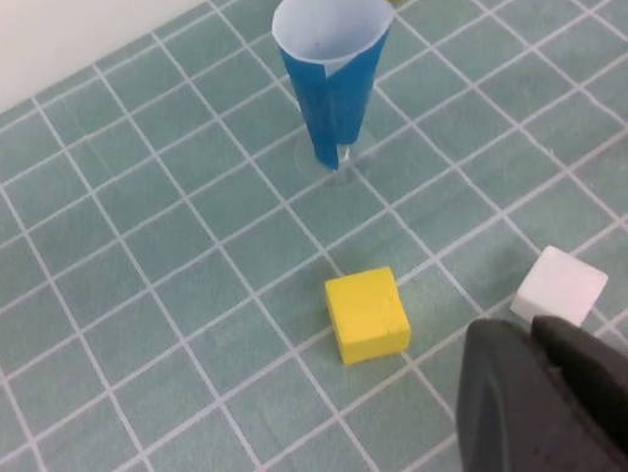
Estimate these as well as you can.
If the white cube located at 560,288 gets towed away from the middle of the image, which side goes first, left or right? Answer: right
If the white cube located at 560,288 is towed to the left on screen, is it being pulled toward the yellow cube located at 365,315? Answer: yes
